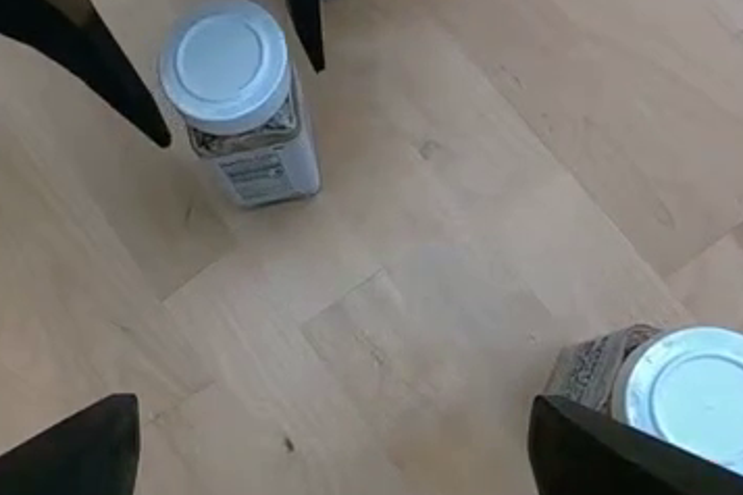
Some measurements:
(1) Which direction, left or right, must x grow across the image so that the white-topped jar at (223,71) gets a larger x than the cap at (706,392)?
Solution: left
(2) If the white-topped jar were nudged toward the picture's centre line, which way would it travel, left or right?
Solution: right
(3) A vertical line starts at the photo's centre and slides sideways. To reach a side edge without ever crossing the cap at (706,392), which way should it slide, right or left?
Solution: left
